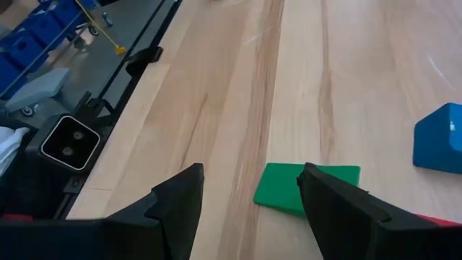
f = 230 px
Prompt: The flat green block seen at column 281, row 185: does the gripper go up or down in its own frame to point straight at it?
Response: down

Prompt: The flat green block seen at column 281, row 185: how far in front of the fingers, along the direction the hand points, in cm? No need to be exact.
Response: 3 centimetres

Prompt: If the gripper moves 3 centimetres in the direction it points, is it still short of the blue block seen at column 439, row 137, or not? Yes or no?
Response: no

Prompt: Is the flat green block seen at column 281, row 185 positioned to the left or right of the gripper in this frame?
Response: right

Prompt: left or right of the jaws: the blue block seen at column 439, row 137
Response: right

